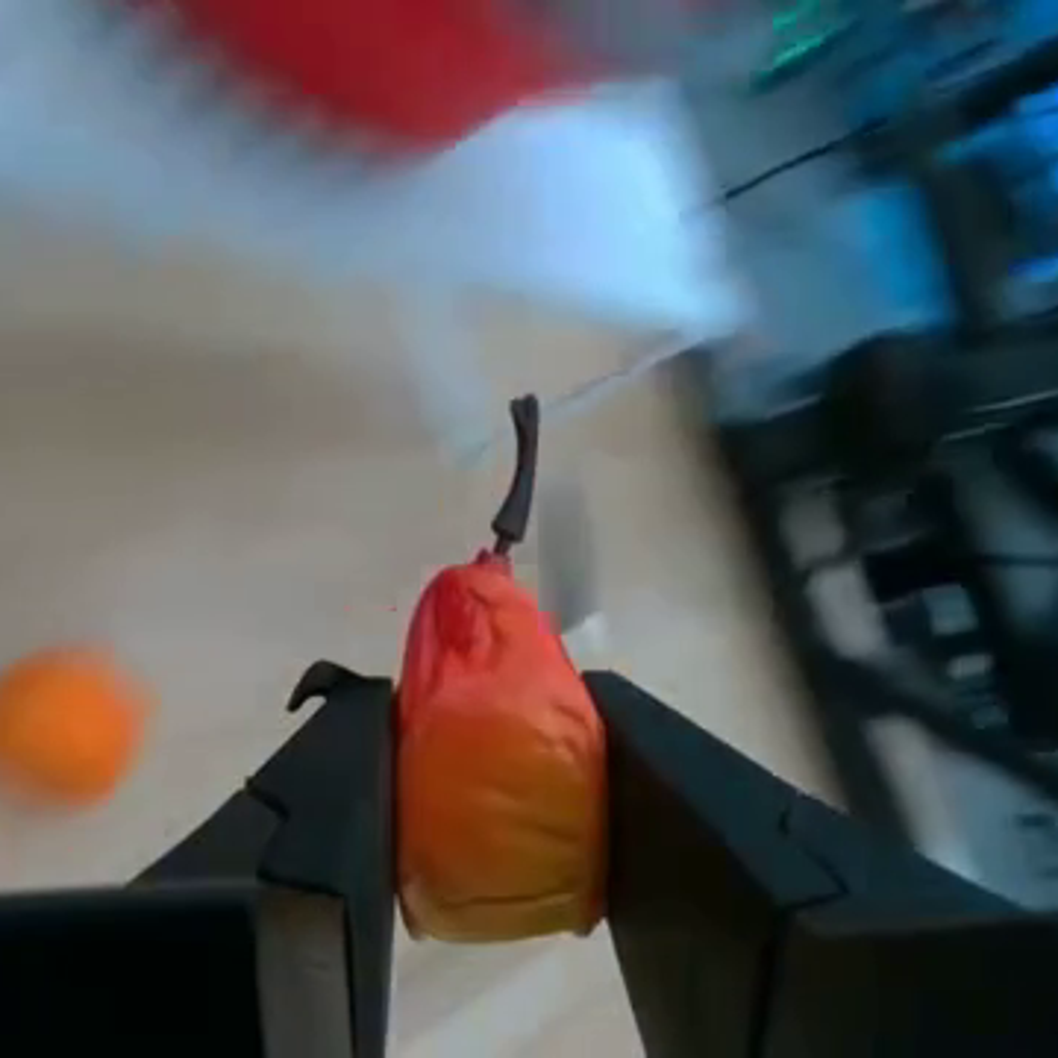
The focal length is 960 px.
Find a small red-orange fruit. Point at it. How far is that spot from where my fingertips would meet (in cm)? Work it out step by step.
Where the fingertips would meet: at (492, 705), depth ~ 11.0 cm
Small red-orange fruit: at (492, 771), depth ~ 8.8 cm
Forward = object depth - fingertip depth = 8.8 - 11.0 = -2.2 cm
Right of the fingertips ~ -0.2 cm
Down from the fingertips ~ 0.2 cm
Straight-line distance = sqrt(forward**2 + right**2 + down**2) = sqrt((-2.2)**2 + (-0.2)**2 + 0.2**2) = 2.2 cm
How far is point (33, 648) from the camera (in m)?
0.27
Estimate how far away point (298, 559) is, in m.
0.36
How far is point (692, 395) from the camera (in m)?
0.67
